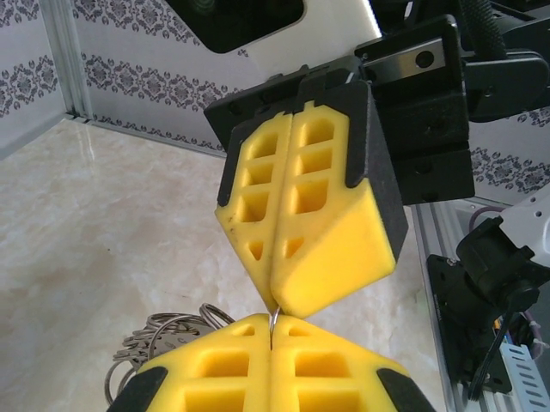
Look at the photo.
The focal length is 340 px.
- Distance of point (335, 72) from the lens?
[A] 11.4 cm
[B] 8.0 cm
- [A]
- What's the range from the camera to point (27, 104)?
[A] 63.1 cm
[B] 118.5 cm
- [A]
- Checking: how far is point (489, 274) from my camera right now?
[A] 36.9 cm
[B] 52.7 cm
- [A]
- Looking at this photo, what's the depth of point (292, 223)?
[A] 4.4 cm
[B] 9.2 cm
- [B]
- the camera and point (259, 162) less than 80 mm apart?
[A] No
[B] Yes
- [A]
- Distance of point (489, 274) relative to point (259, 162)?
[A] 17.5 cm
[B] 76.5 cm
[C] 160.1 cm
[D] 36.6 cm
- [D]
